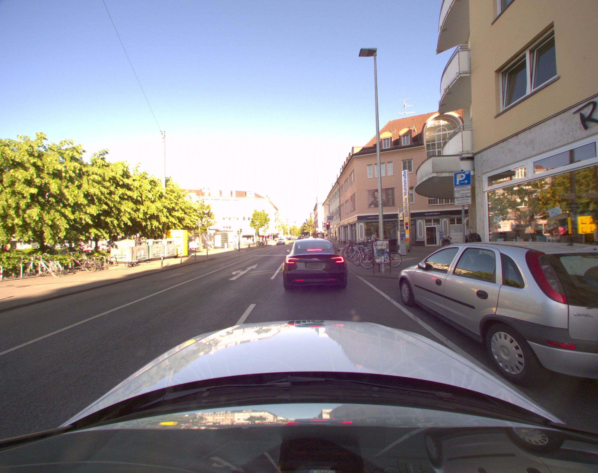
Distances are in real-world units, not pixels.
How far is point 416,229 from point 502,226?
727 inches

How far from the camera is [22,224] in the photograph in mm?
9321

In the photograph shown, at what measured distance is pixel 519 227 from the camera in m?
7.35

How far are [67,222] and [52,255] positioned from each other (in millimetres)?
1857

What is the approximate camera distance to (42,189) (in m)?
10.7

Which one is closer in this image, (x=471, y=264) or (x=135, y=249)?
(x=471, y=264)

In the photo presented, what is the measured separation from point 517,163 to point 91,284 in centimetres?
1546

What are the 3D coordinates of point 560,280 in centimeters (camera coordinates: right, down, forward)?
(270, 47, 235)

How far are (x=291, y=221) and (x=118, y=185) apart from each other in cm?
5066

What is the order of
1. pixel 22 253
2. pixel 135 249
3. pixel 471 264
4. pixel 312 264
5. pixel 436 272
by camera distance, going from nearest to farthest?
1. pixel 471 264
2. pixel 436 272
3. pixel 312 264
4. pixel 22 253
5. pixel 135 249

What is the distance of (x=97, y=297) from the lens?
21.6 ft

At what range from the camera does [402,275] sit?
197 inches

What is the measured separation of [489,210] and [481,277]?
23.1 feet

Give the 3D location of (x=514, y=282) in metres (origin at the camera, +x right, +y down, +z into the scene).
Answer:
(2.23, 0.50, 2.37)

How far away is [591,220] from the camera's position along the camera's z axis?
5411 millimetres

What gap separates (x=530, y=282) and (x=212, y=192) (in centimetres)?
8594

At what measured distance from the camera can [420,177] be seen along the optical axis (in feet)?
33.5

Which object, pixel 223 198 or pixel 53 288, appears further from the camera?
pixel 223 198

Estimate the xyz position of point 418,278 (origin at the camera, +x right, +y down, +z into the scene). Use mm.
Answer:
(2196, 809, 4247)

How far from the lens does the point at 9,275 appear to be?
9820mm

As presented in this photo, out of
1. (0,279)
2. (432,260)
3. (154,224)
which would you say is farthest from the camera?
(154,224)

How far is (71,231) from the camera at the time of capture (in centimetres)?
1183

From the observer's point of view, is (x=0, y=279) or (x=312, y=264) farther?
(x=0, y=279)
